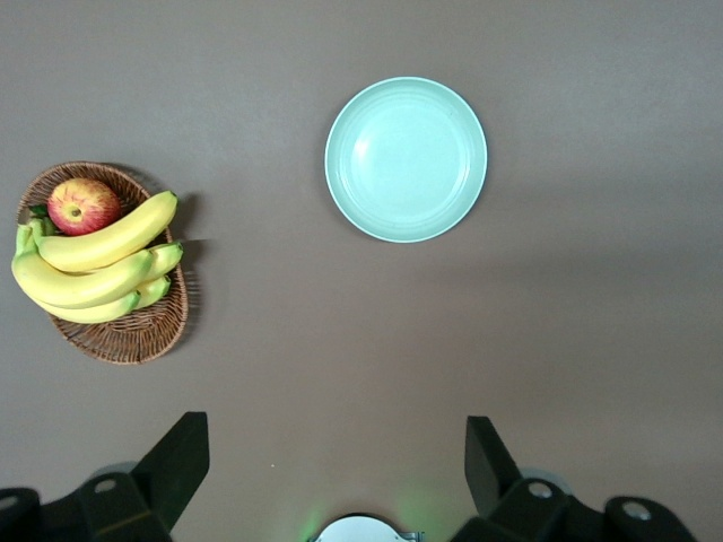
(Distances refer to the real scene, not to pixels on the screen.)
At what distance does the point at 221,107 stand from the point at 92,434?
0.539 meters

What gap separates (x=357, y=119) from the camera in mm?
539

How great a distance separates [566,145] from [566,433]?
1.378 ft

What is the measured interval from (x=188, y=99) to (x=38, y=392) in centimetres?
49.9

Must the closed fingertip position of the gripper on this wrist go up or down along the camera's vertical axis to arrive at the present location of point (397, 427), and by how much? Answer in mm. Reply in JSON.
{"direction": "down", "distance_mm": 168}

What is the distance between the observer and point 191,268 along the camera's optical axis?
1.980 ft

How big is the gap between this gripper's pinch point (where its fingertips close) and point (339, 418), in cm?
52.1

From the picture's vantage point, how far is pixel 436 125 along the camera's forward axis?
0.542m

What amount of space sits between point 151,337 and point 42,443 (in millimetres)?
283

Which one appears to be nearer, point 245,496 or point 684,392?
point 684,392

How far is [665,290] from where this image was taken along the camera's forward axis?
23.47 inches

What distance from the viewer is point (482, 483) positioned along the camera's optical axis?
0.127 metres

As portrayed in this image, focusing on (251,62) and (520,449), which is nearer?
(251,62)

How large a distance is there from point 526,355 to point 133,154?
1.969ft

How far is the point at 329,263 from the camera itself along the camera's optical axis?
1.960 feet

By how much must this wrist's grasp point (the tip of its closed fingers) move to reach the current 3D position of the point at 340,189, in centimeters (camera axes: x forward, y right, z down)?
(39.1, -2.1, -17.2)

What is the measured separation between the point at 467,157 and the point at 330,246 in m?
0.210

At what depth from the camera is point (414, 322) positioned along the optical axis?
617mm

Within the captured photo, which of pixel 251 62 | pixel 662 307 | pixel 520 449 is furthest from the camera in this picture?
pixel 520 449

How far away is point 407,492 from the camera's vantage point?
2.280 feet

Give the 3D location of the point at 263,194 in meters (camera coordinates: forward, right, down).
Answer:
(0.575, -0.133, -0.107)

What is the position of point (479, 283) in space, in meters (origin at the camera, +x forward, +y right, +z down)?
(0.599, 0.157, 0.011)

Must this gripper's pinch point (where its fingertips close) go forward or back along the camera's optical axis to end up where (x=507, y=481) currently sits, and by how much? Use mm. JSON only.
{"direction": "back", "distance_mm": 50}

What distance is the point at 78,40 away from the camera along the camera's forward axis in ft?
1.736

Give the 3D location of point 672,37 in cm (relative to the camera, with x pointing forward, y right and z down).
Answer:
(51.4, 36.4, -28.2)

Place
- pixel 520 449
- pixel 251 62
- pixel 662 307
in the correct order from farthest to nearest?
pixel 520 449
pixel 662 307
pixel 251 62

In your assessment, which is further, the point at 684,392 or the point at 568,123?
the point at 684,392
